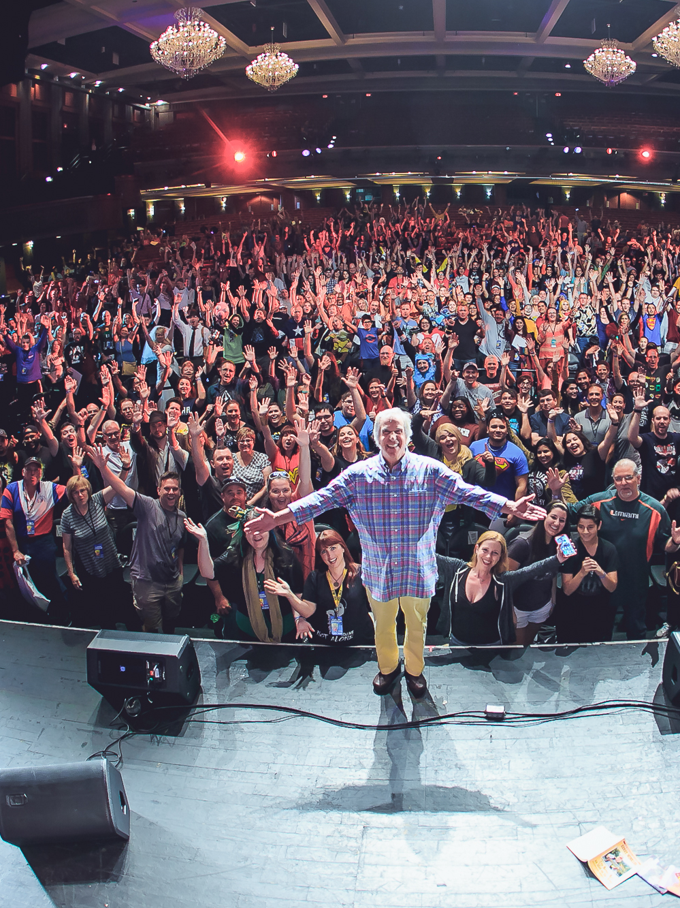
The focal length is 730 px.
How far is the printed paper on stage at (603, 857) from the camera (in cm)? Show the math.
Opposite edges: (585, 833), (628, 878)
Real size ≈ 20.7 cm
Apparent size = √((628 − 585)² + (878 − 833)²) = 62 px
Depth = focal length × real size ÷ apparent size = 730 × 20.7 ÷ 62 = 243.7 cm
